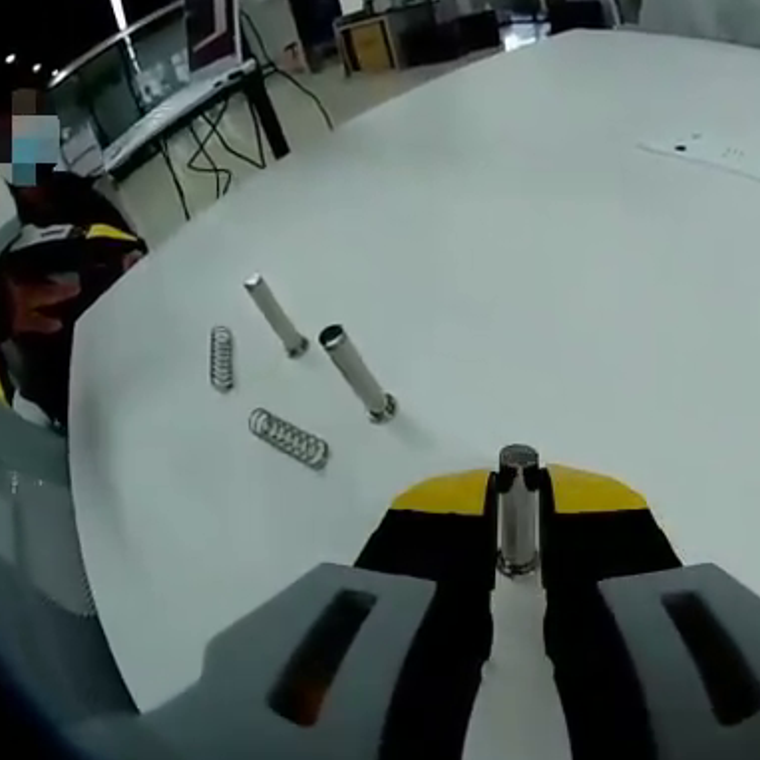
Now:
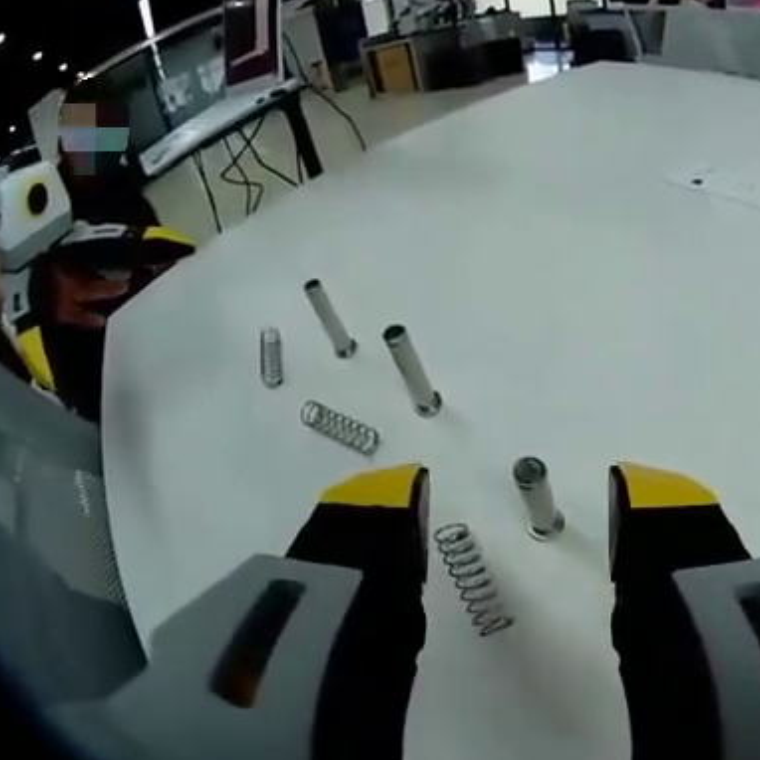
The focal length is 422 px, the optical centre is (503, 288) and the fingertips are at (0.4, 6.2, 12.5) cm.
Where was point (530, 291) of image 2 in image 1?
[496, 275]
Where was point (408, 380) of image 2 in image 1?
[355, 385]
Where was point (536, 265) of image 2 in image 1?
[504, 246]
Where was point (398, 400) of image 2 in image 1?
[351, 406]
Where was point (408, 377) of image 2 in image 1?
[354, 381]
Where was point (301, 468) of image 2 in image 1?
[253, 481]
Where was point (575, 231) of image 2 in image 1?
[549, 207]
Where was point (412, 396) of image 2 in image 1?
[363, 401]
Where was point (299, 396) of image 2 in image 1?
[247, 403]
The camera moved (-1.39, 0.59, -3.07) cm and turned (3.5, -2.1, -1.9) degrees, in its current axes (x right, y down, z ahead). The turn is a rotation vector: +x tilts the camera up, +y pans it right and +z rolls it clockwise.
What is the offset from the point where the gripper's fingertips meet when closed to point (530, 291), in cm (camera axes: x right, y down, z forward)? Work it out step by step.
In image 1: (496, 275)
Lens distortion: small
Corrected for the turn = (496, 275) rotated by (-3.5, 2.1, 1.9) degrees = (511, 301)
Parallax in x = 511 − 530 = -19 px
Pixels from centre = 511 − 503 = 8 px
Depth = (focal length × move right − pixels from centre × move ahead) / parallax = (422 × (-1.39) − 8 × (-3.07)) / (-19) = (-586.58 − (-24.56)) / (-19) = -562.02 / (-19) = 29.6 cm
Right of the camera = (x − centre x) × depth / focal length = (530 − 503) × 29.6 / 422 = 1.9 cm
Down from the camera = (y − centre y) × depth / focal length = (291 − 288) × 29.6 / 422 = 0.2 cm
From the fingertips = (right, down, depth) − fingertips = (1.9, 0.2, 29.6) − (0.4, 6.2, 12.5) = (1.5, -6.0, 17.1) cm
If I closed now, would that point be between the fingertips? no
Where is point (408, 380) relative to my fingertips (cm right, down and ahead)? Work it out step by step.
In image 1: (355, 385)
Lens distortion: too large to triangulate
Depth by eye ≈ 21.2 cm
Right of the camera ≈ -4.9 cm
Down from the camera ≈ 4.8 cm
From the fingertips = (right, down, depth) − fingertips = (-4.9, 4.8, 21.2) − (0.4, 6.2, 12.5) = (-5.3, -1.4, 8.7) cm
If I closed now, would that point be between the fingertips? no
